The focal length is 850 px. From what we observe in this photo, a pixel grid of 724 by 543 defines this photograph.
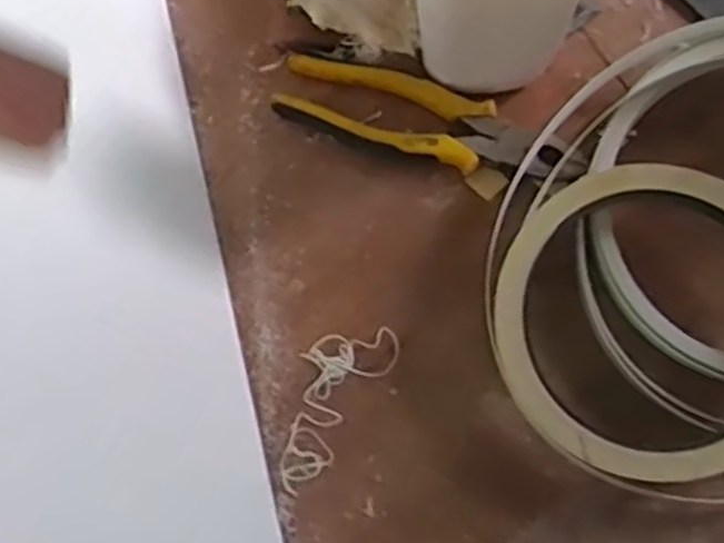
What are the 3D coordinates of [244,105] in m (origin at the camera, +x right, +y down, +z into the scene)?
(-0.083, -0.118, 0.603)

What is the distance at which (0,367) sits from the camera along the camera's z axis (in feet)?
1.716

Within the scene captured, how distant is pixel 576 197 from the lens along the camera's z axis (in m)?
0.517

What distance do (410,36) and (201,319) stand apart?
0.755 feet

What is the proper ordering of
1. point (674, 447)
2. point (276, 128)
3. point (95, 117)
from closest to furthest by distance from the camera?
point (674, 447), point (95, 117), point (276, 128)

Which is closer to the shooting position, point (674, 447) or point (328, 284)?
point (674, 447)

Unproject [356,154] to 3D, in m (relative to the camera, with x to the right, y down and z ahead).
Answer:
(-0.004, -0.080, 0.583)

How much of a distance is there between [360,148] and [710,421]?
0.283 meters

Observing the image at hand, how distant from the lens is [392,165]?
0.579 meters

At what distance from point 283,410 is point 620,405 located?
0.212m

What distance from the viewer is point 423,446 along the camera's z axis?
0.541 meters

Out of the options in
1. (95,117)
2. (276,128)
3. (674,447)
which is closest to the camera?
(674,447)

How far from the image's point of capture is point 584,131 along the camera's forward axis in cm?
55.3

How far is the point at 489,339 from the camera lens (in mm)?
524

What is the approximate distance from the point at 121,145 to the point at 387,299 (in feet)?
0.649

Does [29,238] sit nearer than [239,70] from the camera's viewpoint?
Yes

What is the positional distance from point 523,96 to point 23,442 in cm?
39.1

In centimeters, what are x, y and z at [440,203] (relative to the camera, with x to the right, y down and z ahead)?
(5.3, -4.6, 56.8)

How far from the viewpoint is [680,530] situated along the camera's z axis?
0.517 meters

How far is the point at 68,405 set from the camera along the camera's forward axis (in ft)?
1.732

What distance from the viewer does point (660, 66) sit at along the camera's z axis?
21.67 inches

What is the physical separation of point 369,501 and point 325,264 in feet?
0.514

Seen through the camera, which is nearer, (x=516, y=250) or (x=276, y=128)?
(x=516, y=250)
